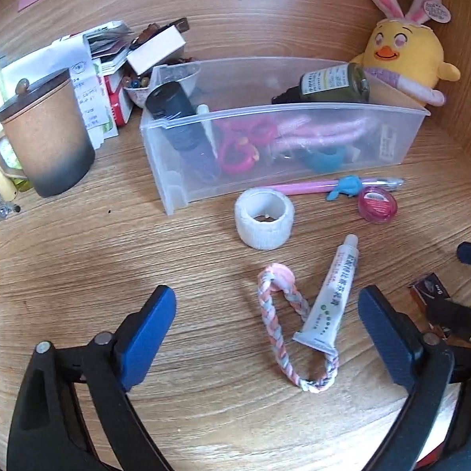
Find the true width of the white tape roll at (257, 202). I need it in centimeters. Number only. 3.7
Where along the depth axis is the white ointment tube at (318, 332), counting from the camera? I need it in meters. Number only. 0.116
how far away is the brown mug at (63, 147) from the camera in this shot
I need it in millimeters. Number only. 162
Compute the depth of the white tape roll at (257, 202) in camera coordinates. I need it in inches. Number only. 6.7
